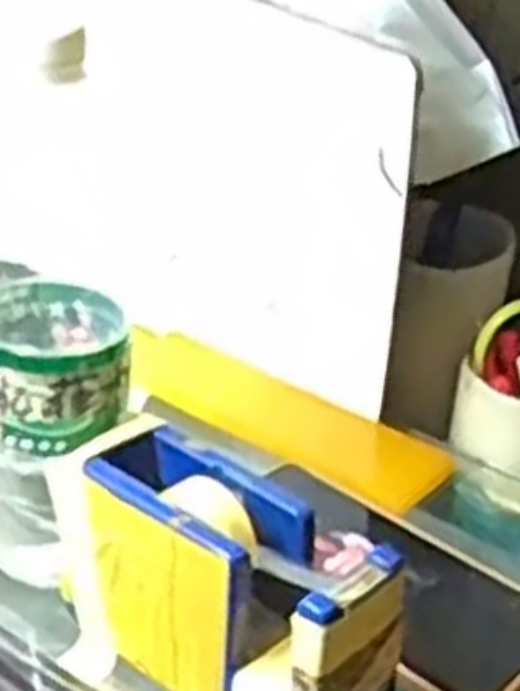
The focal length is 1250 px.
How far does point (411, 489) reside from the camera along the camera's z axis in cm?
63.0

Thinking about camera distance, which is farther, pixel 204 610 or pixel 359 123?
pixel 359 123

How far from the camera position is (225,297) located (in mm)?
682

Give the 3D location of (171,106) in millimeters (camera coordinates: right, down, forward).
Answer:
(-44, -122, 663)

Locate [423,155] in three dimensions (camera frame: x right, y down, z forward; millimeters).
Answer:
(82, -95, 632)

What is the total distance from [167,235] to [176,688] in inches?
11.74

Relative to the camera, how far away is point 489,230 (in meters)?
0.70

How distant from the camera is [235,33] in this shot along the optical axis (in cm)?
61.8

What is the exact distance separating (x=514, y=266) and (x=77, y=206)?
0.25 metres

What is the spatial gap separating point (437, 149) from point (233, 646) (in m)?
0.29

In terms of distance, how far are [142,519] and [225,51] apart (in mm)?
274

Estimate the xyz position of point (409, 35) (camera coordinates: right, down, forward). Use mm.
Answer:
(69, -141, 580)

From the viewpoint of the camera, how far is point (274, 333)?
666 millimetres

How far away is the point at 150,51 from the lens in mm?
662

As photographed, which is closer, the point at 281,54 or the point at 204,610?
the point at 204,610

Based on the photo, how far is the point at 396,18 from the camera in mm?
579

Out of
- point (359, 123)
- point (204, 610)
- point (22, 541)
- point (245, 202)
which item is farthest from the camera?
point (245, 202)

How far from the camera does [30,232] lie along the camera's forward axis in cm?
76.8

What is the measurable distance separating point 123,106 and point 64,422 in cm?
26.1

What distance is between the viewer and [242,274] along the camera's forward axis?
66.9 centimetres

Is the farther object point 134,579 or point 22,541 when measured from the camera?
point 22,541

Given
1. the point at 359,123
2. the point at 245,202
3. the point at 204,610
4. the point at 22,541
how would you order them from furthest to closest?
the point at 245,202, the point at 359,123, the point at 22,541, the point at 204,610

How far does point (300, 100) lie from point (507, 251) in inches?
6.20
